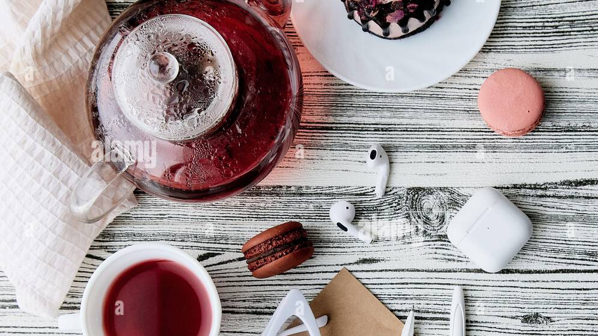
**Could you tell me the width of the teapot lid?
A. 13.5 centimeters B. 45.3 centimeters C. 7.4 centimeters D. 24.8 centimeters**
C.

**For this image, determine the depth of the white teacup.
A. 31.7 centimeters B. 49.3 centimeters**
B.

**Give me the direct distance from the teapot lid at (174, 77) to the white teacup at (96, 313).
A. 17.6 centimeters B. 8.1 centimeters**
A.

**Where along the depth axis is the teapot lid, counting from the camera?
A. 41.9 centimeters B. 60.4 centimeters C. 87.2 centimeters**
A.

